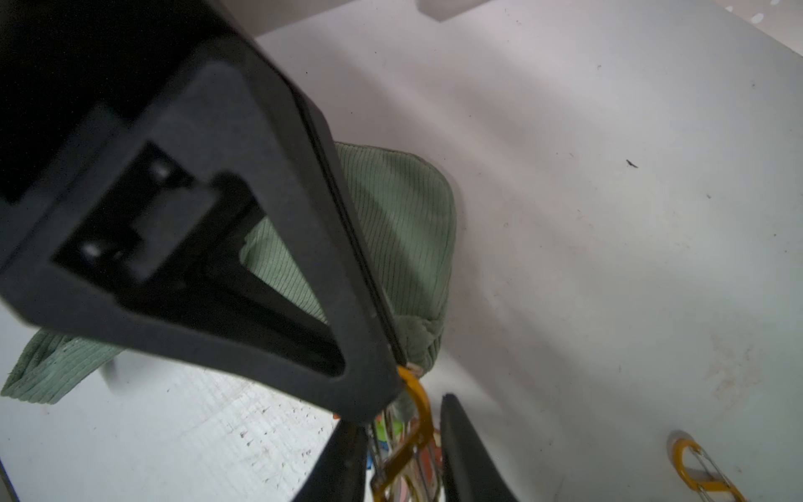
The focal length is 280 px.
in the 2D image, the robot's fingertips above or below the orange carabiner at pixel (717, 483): Above
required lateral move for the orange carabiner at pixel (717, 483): Right
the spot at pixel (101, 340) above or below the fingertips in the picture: Above
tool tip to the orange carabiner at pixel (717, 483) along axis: 0.03m
